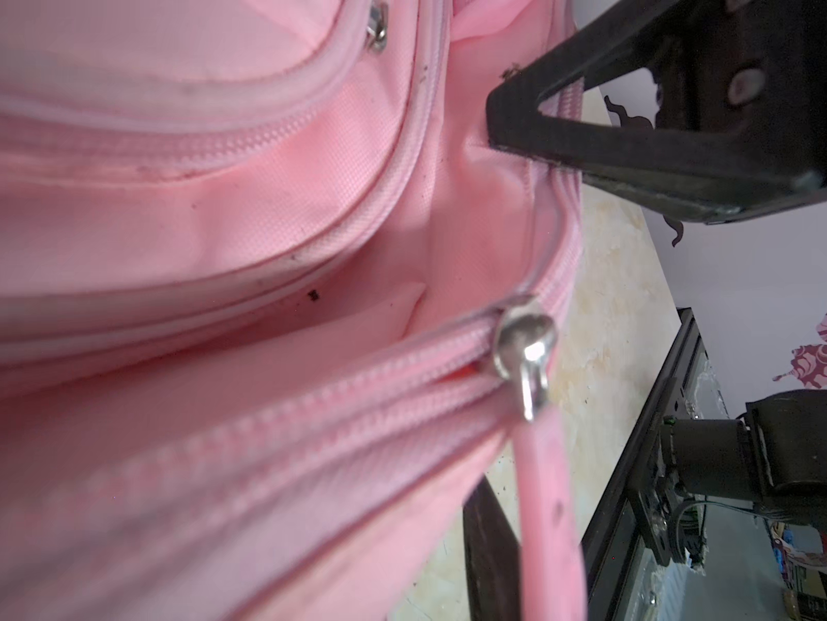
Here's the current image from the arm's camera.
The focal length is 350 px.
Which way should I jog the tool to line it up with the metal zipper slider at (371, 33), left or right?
left
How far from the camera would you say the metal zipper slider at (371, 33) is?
about 9.4 cm
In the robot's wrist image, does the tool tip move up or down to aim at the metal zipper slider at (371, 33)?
up
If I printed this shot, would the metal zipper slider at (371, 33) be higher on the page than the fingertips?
yes
